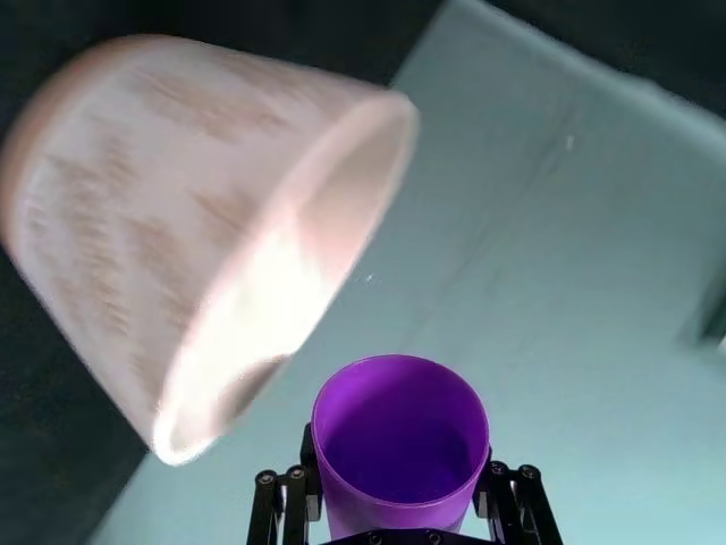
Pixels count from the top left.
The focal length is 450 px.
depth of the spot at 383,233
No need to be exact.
67 centimetres
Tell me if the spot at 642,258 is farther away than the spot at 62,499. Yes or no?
Yes
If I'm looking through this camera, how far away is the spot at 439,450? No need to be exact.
16 centimetres
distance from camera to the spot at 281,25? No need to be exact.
19 centimetres
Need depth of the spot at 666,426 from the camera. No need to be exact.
62 centimetres
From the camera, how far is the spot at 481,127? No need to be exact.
68 centimetres
